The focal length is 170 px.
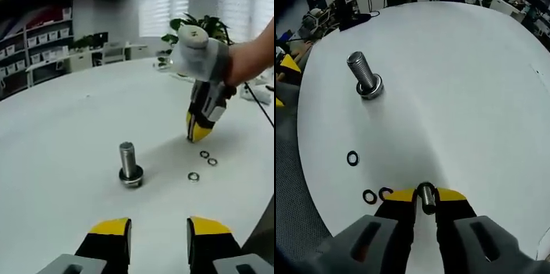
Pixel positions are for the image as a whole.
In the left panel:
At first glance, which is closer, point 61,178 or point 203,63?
point 203,63

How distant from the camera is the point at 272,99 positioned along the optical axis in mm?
543

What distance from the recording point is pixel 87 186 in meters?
0.248

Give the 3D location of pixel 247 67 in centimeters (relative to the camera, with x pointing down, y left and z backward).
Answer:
(-10.4, -15.6, -18.5)

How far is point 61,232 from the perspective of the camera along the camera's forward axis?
0.181 m

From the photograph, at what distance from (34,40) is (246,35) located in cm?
598.0

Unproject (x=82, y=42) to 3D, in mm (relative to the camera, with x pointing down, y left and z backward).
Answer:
(-2142, 1275, -3191)

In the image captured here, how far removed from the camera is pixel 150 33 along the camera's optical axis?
3641 millimetres

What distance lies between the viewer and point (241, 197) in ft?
0.662

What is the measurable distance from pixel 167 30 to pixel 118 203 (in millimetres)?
3952

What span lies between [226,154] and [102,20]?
6.009 meters

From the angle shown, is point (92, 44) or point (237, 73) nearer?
point (237, 73)

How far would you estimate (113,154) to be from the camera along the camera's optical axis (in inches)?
12.07

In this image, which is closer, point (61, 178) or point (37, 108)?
point (61, 178)

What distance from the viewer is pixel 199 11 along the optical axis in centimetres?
231.2

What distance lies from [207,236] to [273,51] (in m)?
0.252

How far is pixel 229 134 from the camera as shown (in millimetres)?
336
